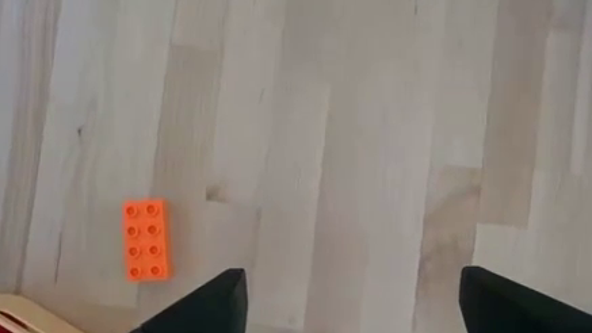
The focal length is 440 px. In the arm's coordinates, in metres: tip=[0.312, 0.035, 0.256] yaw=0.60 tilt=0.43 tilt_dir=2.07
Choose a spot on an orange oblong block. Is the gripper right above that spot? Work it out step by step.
Orange oblong block: at (146, 215)
Spot straight below the gripper: (308, 260)
Offset right in the image ≈ -0.130 m
Offset up in the image ≈ 0.037 m
Image right, in the arm's axes = (cos(yaw), sin(yaw)) = (cos(0.60), sin(0.60)) = (0.825, 0.565)
Image up, in the arm's axes = (-sin(yaw), cos(yaw)) = (-0.565, 0.825)
Move = offset right × image right + offset up × image up = -0.130 × (0.825, 0.565) + 0.037 × (-0.565, 0.825) = (-0.128, -0.043) m
New position = tip + move = (0.312, 0.035) + (-0.128, -0.043) = (0.184, -0.008) m
Distance to move = √((-0.128)² + (-0.043)²) = 0.135 m
Lined up (within 0.02 m)? 0.135 ≥ 0.02, so no
